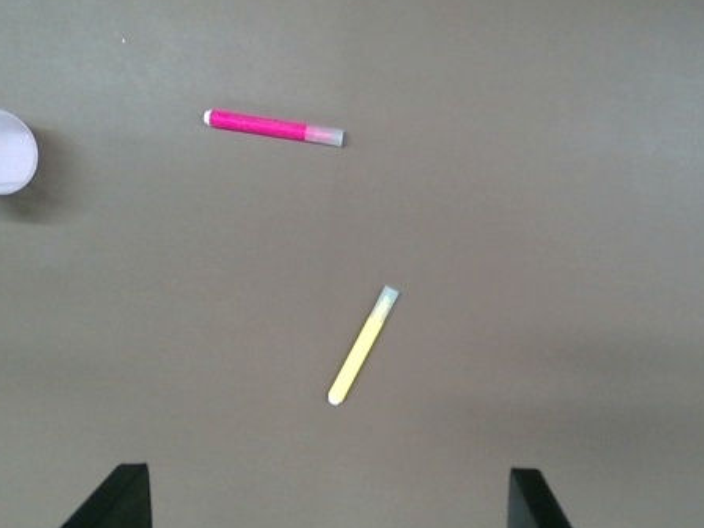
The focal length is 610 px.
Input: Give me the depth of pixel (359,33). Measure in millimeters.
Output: 574
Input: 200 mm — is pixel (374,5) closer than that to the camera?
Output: Nope
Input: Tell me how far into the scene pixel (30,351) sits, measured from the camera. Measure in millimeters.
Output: 637
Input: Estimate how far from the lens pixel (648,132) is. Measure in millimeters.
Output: 574
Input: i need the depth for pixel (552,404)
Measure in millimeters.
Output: 621
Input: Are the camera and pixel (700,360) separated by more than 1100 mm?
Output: Nope
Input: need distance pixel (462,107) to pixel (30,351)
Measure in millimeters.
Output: 503
